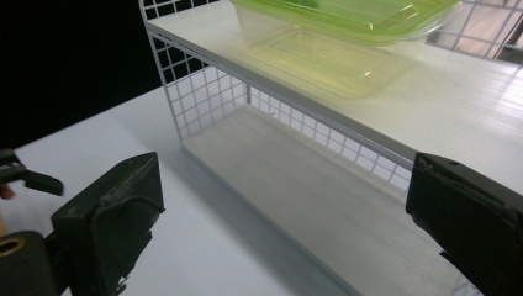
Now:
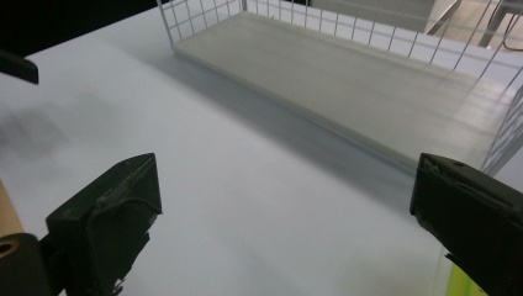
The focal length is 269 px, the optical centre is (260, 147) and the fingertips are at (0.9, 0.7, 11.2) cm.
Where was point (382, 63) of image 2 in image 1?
[367, 188]
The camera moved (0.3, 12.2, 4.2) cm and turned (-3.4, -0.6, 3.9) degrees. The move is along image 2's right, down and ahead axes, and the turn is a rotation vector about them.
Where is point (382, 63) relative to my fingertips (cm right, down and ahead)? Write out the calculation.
Same point in image 1: (367, 188)
Lens distortion: small
Without the rotation = (367, 188) rotated by (3.4, 0.6, -3.9) degrees = (372, 165)
Parallax in y = 165 - 63 = 102 px
Pixels from centre = 165 - 147 = 18 px
Depth = (focal length * move down - pixels from centre * move ahead) / parallax = (269 * 12.2 - 18 * 4.2) / 102 = (3281.8 - 75.6) / 102 = 3206.2 / 102 = 31.4 cm
Right of the camera = (x - centre x) * depth / focal length = (382 - 260) * 31.4 / 269 = 14.2 cm
Down from the camera = (y - centre y) * depth / focal length = (63 - 147) * 31.4 / 269 = -9.8 cm
From the fingertips = (right, down, depth) - fingertips = (14.2, -9.8, 31.4) - (0.9, 0.7, 11.2) = (13.3, -10.5, 20.2) cm
Would closing now pinch that exact spot? no
